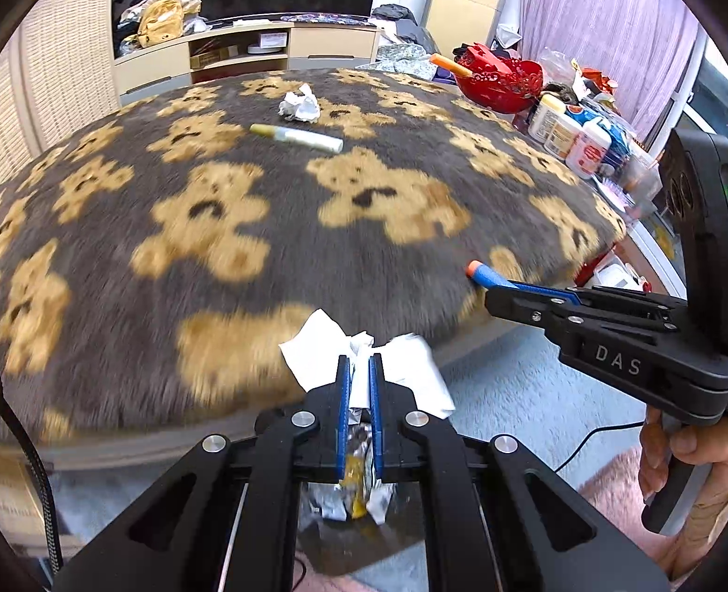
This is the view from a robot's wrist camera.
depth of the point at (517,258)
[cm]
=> Approximately 19.9 centimeters.
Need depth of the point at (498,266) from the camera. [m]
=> 0.191 meters from the camera.
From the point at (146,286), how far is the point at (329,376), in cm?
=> The distance is about 12.3 centimeters.
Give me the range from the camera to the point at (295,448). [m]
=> Close to 0.063 meters.
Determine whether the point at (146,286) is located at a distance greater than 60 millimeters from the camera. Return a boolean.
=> true
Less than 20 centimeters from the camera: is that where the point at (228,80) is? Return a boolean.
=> false
